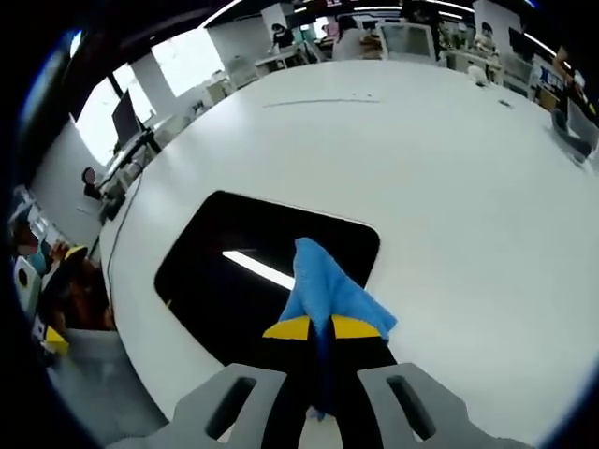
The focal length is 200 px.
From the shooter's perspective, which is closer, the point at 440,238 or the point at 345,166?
the point at 440,238

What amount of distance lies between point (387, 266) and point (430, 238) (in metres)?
0.045

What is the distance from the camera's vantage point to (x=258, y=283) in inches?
6.05

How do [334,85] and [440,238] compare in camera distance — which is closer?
[440,238]

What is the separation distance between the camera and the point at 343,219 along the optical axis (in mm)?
170

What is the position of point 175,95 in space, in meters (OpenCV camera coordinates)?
(-3.221, -3.148, 3.018)

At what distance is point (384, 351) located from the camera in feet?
0.226

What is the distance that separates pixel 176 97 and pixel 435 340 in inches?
214.90

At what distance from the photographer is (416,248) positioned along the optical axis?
143mm

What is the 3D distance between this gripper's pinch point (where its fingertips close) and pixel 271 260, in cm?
6.4

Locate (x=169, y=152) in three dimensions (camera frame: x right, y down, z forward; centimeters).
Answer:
(-46.0, -24.7, 48.4)

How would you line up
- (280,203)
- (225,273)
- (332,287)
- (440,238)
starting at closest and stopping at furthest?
(332,287) < (440,238) < (225,273) < (280,203)

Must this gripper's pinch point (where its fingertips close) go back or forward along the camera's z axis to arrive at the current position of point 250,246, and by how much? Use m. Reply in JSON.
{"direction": "forward", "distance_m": 0.050}

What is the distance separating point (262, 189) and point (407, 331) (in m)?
0.207

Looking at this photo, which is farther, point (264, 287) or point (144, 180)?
point (144, 180)

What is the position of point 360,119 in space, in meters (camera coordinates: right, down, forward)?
(0.078, -0.176, 0.276)

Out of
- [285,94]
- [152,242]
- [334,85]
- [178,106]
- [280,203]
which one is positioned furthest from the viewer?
[178,106]

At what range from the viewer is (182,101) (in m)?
3.218

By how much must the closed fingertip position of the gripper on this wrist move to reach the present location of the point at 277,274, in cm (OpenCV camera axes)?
(-3.9, -1.9, 2.7)

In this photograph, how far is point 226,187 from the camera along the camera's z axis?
0.252 m

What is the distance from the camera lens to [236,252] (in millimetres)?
177

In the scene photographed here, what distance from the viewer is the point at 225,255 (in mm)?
179

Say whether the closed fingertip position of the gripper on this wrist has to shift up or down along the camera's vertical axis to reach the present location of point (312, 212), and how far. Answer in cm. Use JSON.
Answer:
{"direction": "up", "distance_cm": 7.0}

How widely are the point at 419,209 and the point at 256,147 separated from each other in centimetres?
26.0

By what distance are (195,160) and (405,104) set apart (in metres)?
0.441

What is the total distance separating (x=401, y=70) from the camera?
0.450m

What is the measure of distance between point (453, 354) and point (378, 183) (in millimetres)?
170
